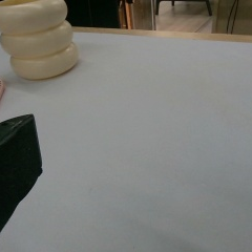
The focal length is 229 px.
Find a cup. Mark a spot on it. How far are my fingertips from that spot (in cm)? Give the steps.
Where the fingertips would meet: at (154, 139), depth ≈ 11.2 cm
Cup: at (36, 37), depth ≈ 29.8 cm
Forward = object depth − fingertip depth = 29.8 − 11.2 = 18.6 cm
Right of the fingertips ≈ -14.0 cm
Down from the fingertips ≈ -12.3 cm
Distance = √(forward² + right² + down²) = √(18.6² + (-14.0)² + (-12.3)²) = 26.3 cm
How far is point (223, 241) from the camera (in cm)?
13.2
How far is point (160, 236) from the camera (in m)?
0.138
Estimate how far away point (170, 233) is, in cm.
13.9
